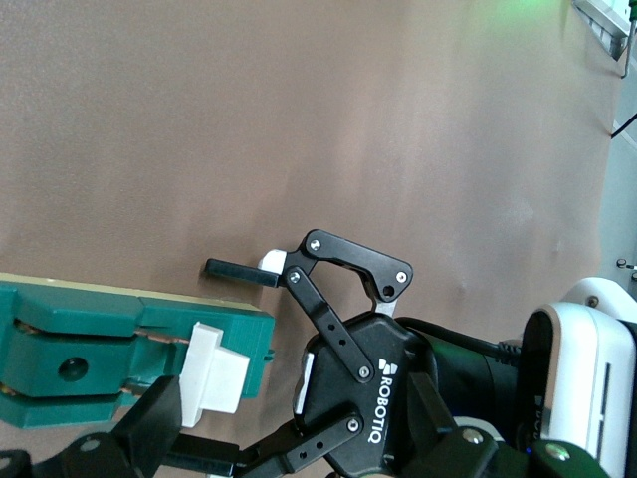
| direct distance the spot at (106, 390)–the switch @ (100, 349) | 0.017 m |
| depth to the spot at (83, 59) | 0.166 m |
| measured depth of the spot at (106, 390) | 0.142 m |
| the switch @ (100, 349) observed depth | 0.139 m |
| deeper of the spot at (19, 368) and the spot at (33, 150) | the spot at (33, 150) |
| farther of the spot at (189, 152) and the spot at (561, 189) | the spot at (561, 189) |
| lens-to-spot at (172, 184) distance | 0.194 m |
